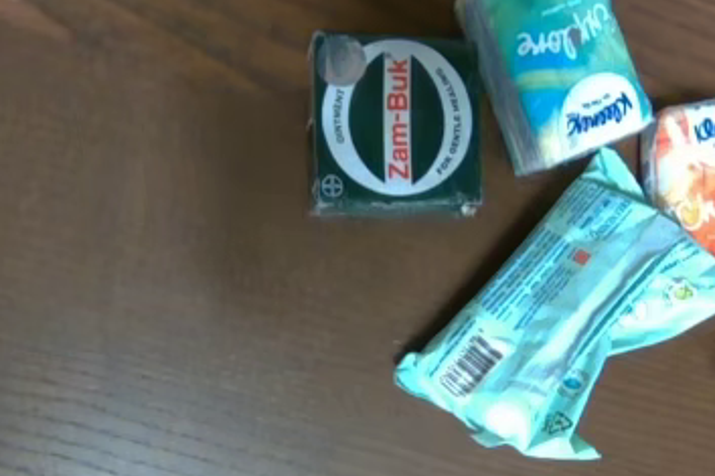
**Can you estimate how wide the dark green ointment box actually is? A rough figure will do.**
roughly 6 centimetres

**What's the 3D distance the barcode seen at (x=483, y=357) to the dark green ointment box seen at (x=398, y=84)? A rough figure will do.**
roughly 10 centimetres

